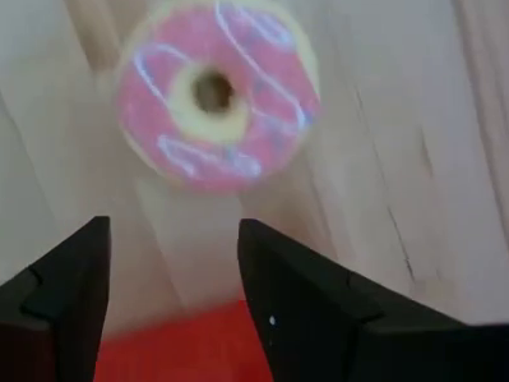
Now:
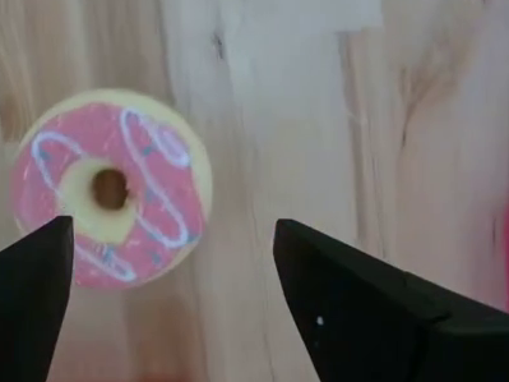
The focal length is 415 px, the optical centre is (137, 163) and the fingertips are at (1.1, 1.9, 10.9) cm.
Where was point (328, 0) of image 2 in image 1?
out of view
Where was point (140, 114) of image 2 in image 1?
[236, 5]
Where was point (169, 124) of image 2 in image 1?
[264, 10]
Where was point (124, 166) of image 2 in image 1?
[227, 63]
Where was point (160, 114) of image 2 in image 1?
[253, 2]
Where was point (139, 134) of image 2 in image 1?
[239, 25]
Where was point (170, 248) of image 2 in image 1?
[290, 135]
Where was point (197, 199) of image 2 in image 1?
[307, 79]
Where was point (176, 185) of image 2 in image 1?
[286, 68]
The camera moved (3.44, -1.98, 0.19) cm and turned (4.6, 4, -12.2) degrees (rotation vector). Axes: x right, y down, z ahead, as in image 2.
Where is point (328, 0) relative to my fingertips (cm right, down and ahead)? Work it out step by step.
Same point in image 1: out of view, so can't triangulate
Depth ≈ 18.0 cm
Right of the camera = (x - centre x) * depth / focal length = (328 - 137) * 18.0 / 415 = 8.3 cm
Down from the camera = (y - centre y) * depth / focal length = (0 - 163) * 18.0 / 415 = -7.1 cm
From the fingertips = (right, down, depth) - fingertips = (8.3, -7.1, 18.0) - (1.1, 1.9, 10.9) = (7.2, -9.0, 7.1) cm
Between the fingers? no
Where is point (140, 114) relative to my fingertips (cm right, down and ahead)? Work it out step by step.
Same point in image 1: (236, 5)
Lens distortion: small
Without the rotation = (236, 5) rotated by (-4.6, -4, 12.2) degrees = (230, 64)
Shift in x = 230 - 140 = 90 px
Pixels from centre = 230 - 137 = 93 px
Depth = (focal length * move right - pixels from centre * move ahead) / shift = (415 * 3.44 - 93 * 0.19) / 90 = (1427.6 - 17.67) / 90 = 1409.93 / 90 = 15.7 cm
Right of the camera = (x - centre x) * depth / focal length = (140 - 137) * 15.7 / 415 = 0.1 cm
Down from the camera = (y - centre y) * depth / focal length = (114 - 163) * 15.7 / 415 = -1.9 cm
From the fingertips = (right, down, depth) - fingertips = (0.1, -1.9, 15.7) - (1.1, 1.9, 10.9) = (-1.0, -3.8, 4.8) cm
Between the fingers? no
